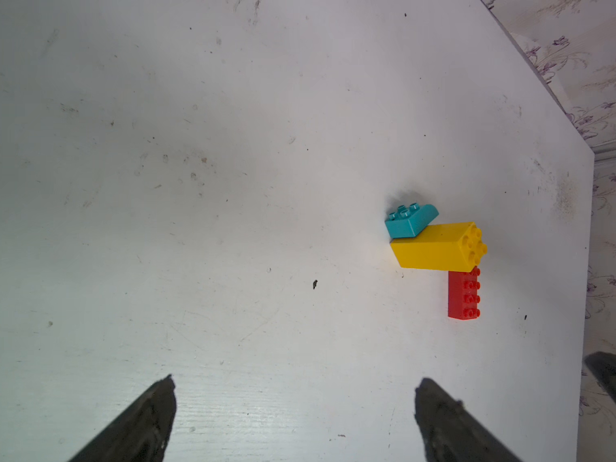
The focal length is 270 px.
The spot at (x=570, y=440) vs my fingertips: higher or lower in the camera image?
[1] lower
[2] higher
[1]
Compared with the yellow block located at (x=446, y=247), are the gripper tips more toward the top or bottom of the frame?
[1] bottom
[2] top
[1]
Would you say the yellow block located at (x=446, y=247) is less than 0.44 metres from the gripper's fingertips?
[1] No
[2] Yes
[2]
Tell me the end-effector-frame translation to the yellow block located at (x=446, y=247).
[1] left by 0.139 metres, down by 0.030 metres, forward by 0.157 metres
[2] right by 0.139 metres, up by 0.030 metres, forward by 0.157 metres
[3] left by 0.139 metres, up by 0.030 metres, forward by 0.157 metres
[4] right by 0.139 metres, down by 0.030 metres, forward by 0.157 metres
[4]
